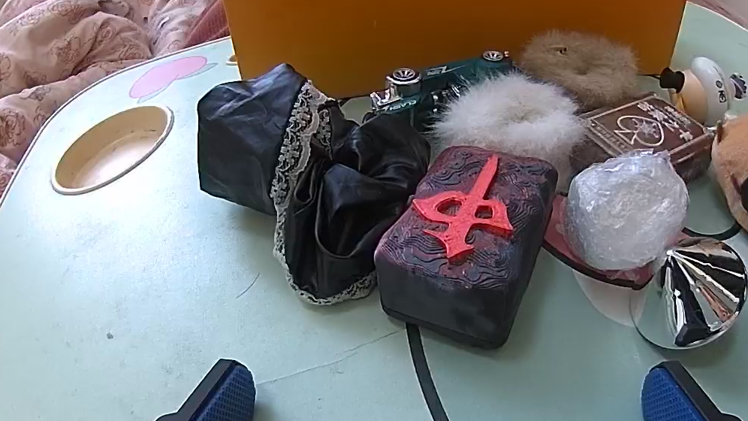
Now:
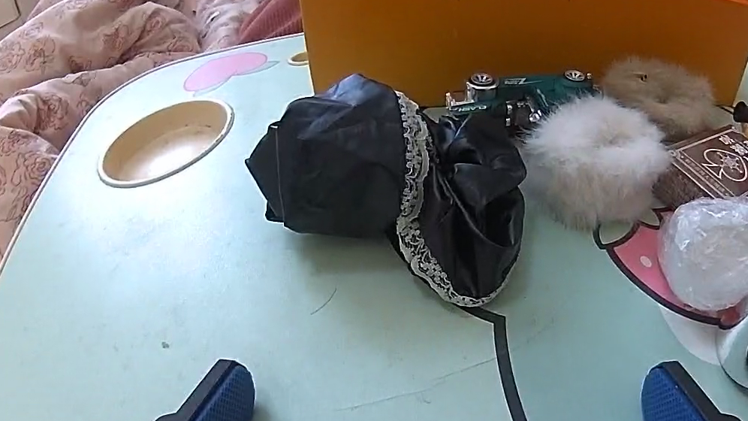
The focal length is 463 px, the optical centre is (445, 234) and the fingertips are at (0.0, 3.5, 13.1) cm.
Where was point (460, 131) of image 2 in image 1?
[357, 132]
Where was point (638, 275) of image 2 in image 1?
[555, 245]
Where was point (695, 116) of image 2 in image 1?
[615, 85]
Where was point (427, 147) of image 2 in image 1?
[313, 143]
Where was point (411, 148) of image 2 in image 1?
[289, 143]
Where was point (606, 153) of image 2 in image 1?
[515, 129]
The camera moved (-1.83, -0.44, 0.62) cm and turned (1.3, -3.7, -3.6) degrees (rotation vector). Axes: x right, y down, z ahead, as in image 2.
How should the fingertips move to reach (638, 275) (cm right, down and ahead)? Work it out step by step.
Same point in image 1: (555, 245)
Lens distortion: too large to triangulate
Depth ≈ 14.3 cm
Right of the camera ≈ 6.4 cm
Down from the camera ≈ 1.3 cm
Offset = (right, down, depth) - fingertips = (6.4, 1.3, 14.3) - (0.0, 3.5, 13.1) = (6.4, -2.2, 1.2) cm
Would closing now pinch that exact spot? no
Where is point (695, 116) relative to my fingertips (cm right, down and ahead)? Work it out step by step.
Same point in image 1: (615, 85)
Lens distortion: too large to triangulate
Depth ≈ 17.0 cm
Right of the camera ≈ 10.5 cm
Down from the camera ≈ -5.0 cm
Offset = (right, down, depth) - fingertips = (10.5, -5.0, 17.0) - (0.0, 3.5, 13.1) = (10.5, -8.5, 3.9) cm
Would closing now pinch that exact spot? no
